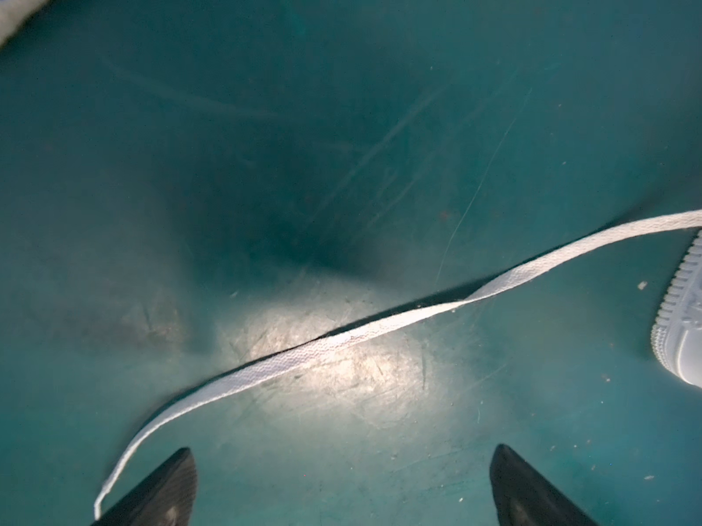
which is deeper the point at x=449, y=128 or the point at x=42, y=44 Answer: The point at x=449, y=128
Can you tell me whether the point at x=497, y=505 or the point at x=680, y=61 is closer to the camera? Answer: The point at x=497, y=505
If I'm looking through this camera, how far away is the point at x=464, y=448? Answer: Roughly 0.179m
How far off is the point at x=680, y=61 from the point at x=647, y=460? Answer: Roughly 0.279m
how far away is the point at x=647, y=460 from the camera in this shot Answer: Roughly 0.245m
